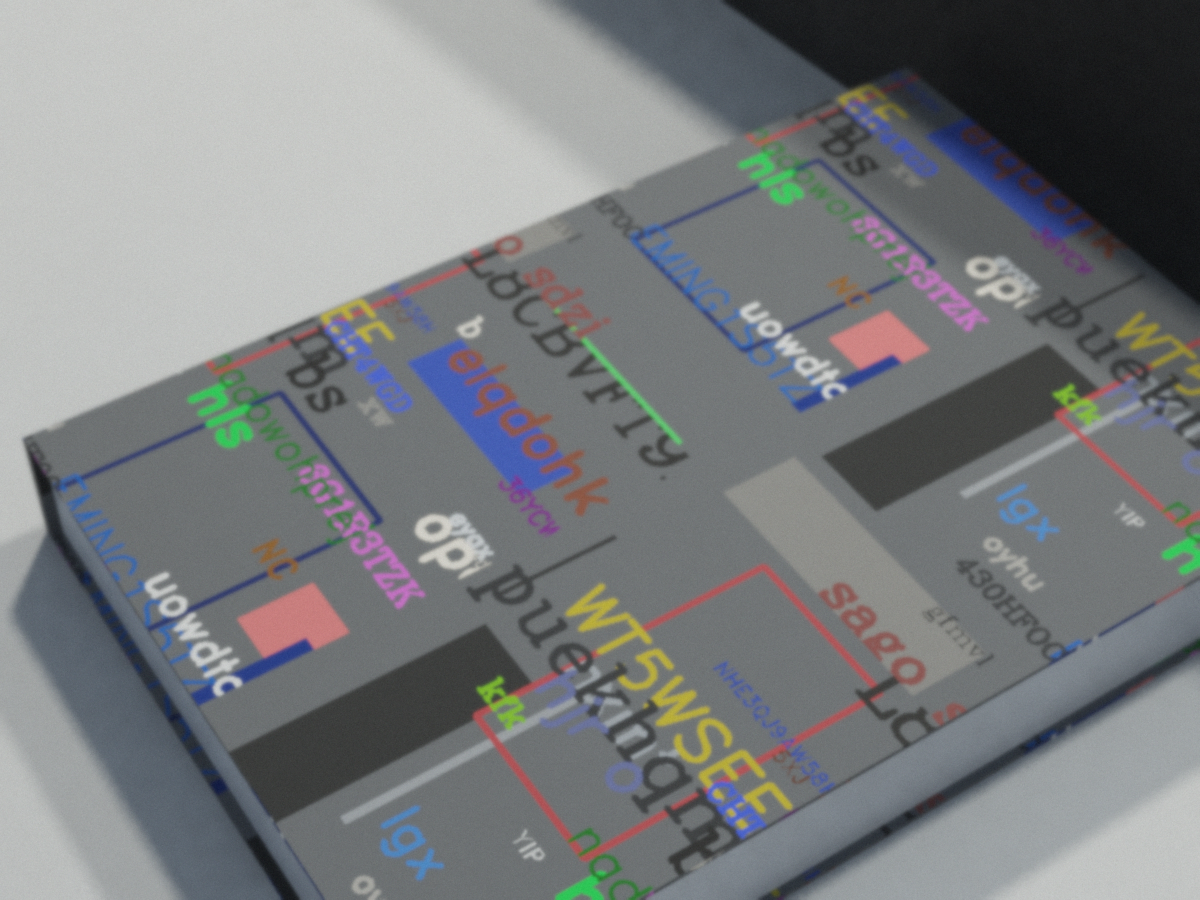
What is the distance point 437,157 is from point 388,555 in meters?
0.119

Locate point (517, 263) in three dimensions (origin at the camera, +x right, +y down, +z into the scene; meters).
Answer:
(-0.014, -0.031, 0.350)

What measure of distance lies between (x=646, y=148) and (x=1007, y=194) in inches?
2.96

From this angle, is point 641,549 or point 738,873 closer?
point 738,873

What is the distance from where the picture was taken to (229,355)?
13.18 inches

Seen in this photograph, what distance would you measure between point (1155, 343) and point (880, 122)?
6.7 cm

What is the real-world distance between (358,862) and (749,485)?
84mm

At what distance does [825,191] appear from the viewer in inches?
14.33

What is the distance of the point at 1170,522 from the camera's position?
1.030ft

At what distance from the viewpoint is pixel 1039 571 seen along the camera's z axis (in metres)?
0.307

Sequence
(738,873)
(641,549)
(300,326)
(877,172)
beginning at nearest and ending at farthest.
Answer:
(738,873), (641,549), (300,326), (877,172)

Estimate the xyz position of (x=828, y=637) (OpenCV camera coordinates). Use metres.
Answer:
(0.032, 0.026, 0.299)

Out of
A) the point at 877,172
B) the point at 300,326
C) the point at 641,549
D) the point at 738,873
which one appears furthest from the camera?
the point at 877,172

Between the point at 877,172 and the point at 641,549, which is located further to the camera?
the point at 877,172

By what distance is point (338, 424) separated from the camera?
0.325m

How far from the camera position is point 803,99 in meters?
0.418

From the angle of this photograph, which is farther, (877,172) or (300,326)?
(877,172)

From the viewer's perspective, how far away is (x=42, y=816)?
0.994ft

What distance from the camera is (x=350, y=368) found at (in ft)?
1.093

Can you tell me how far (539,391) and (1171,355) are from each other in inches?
3.94

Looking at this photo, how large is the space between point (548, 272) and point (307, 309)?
0.165 feet

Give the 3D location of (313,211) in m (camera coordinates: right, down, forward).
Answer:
(-0.053, -0.044, 0.393)

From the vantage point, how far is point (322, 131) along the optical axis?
0.409 meters
